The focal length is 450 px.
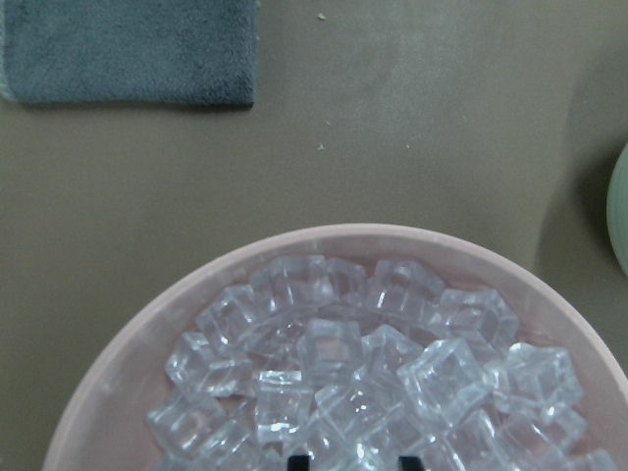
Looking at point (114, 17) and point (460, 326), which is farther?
point (114, 17)

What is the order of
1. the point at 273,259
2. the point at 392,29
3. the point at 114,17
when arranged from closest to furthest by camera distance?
the point at 273,259, the point at 114,17, the point at 392,29

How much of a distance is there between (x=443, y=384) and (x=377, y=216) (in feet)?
0.33

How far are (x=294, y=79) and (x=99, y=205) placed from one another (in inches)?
4.73

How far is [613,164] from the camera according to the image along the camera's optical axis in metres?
0.25

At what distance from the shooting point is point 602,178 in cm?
25.3

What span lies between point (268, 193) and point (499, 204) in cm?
12.6

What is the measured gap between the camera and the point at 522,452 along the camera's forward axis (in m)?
0.17

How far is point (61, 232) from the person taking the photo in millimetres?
231

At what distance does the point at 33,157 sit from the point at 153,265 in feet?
0.27

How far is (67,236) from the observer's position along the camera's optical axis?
231 millimetres

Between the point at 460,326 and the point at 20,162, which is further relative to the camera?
the point at 20,162

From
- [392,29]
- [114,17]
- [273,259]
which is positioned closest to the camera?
[273,259]

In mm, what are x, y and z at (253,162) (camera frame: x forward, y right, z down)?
(238, -32, -38)

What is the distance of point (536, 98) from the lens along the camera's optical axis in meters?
0.25

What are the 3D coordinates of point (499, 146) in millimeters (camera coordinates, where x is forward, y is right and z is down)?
(249, 101, -48)

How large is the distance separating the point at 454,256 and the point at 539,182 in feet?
0.41

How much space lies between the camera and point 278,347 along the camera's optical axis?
0.18 metres

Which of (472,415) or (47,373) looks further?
(47,373)

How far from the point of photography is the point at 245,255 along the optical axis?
0.14 m

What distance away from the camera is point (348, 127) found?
0.795 feet

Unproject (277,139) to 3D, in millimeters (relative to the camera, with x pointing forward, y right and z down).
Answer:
(239, -20, -50)

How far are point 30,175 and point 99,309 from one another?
7.6 cm
